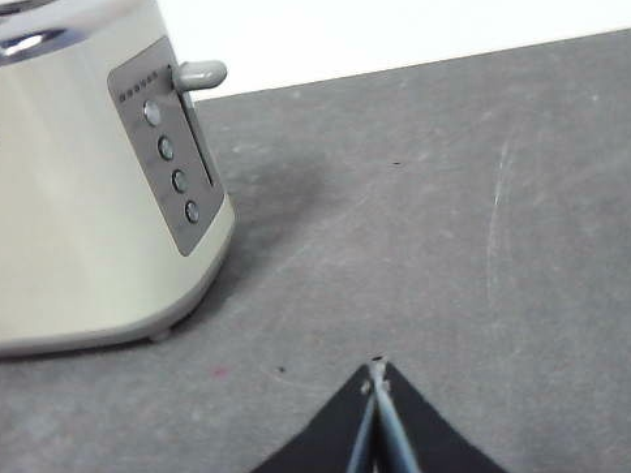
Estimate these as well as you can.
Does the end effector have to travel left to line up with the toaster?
yes

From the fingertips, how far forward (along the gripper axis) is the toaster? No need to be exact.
18 centimeters

